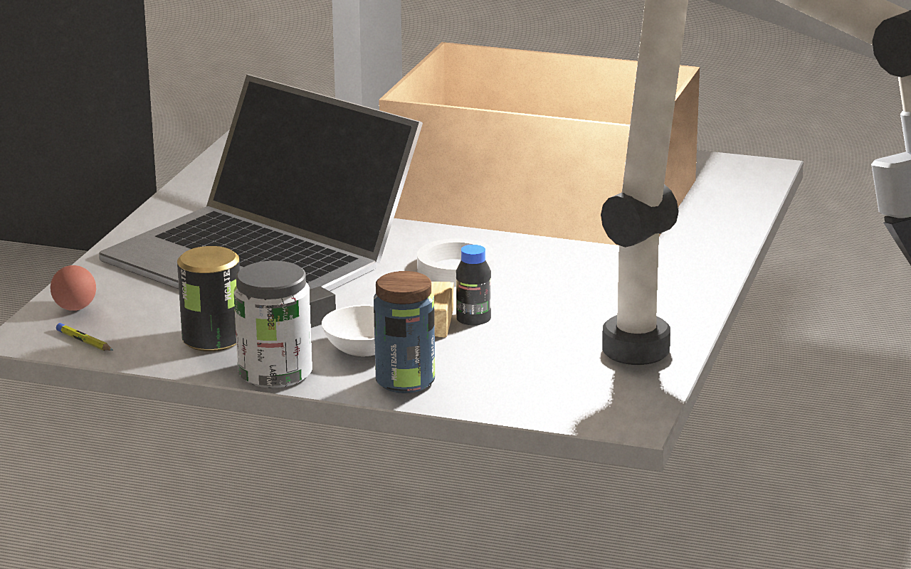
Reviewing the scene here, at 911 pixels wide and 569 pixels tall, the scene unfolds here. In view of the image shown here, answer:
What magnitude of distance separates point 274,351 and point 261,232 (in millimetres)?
448

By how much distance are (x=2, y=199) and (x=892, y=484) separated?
76.00 inches

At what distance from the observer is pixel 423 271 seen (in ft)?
9.560

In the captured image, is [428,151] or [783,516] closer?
[428,151]

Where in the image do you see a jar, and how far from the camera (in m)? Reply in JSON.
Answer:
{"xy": [272, 324], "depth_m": 2.601}

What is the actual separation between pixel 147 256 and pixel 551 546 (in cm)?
89.3

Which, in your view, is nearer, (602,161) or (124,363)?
(124,363)

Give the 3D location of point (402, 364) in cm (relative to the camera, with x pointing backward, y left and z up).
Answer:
(-260.4, 6.1, -9.2)

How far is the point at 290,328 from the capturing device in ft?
8.563

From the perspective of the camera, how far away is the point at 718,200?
3158 mm

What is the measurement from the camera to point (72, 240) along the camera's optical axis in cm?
458.2

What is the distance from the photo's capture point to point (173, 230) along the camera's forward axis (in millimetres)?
3042

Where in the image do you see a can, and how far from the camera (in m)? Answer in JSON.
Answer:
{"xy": [208, 297], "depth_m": 2.698}

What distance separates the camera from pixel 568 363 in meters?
2.695

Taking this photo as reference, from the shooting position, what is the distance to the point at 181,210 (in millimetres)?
3142

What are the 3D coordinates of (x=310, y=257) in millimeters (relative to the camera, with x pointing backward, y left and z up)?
(-2958, 189, 36)

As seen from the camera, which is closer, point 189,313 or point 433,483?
point 189,313

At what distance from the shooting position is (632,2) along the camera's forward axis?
610.3 centimetres

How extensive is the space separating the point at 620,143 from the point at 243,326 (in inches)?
24.34
